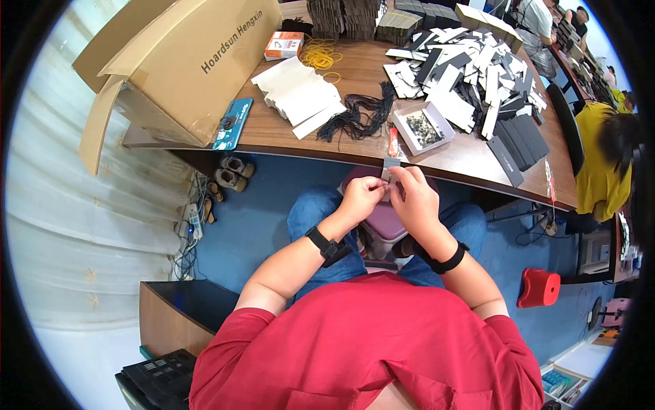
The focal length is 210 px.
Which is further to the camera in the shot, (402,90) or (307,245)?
(402,90)

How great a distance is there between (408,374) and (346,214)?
0.928ft

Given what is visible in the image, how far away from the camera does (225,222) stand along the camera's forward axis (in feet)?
4.091

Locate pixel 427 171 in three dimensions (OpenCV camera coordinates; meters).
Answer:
(0.200, -0.054, 0.383)

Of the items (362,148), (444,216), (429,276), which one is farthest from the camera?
(444,216)

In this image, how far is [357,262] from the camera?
0.542 m

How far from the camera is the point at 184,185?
116.2 centimetres

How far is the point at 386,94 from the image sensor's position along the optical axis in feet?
1.407

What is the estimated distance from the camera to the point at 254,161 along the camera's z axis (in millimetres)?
1262

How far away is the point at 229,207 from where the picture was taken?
1.267m

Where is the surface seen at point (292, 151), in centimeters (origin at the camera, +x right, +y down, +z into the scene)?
(-7.4, -10.0, 43.7)

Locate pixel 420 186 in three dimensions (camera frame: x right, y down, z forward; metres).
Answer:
(0.150, -0.019, 0.317)

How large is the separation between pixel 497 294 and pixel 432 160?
0.302m

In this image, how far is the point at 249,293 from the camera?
0.316 m

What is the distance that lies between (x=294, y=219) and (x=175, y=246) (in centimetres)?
100.9

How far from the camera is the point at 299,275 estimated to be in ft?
1.201

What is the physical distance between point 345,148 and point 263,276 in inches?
11.43

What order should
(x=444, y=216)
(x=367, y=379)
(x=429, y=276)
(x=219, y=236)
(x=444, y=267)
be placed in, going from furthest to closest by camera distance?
(x=219, y=236) → (x=444, y=216) → (x=429, y=276) → (x=444, y=267) → (x=367, y=379)

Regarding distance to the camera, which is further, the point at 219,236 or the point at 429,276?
the point at 219,236

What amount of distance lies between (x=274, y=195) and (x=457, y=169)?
1.040m

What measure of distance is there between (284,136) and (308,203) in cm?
17.9

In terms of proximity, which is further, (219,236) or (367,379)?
(219,236)

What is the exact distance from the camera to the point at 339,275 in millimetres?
494
